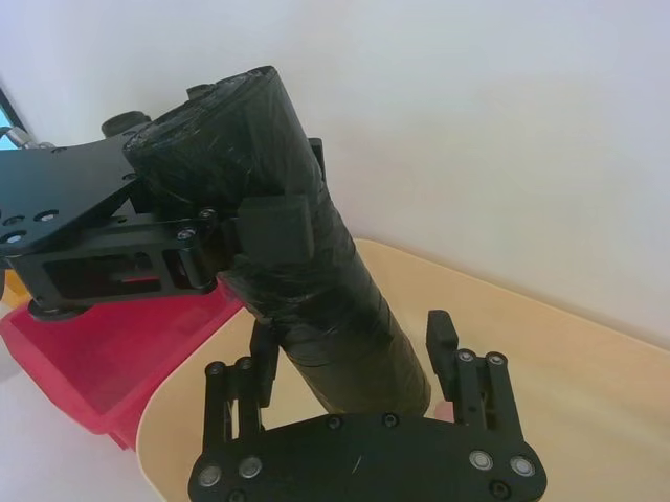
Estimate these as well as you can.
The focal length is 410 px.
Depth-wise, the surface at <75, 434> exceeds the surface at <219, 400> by 8.3 inches.
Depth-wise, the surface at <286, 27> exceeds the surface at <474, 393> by 7.2 inches.
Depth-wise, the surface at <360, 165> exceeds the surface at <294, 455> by 10.3 inches.
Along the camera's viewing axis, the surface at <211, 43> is 14.9 inches out.
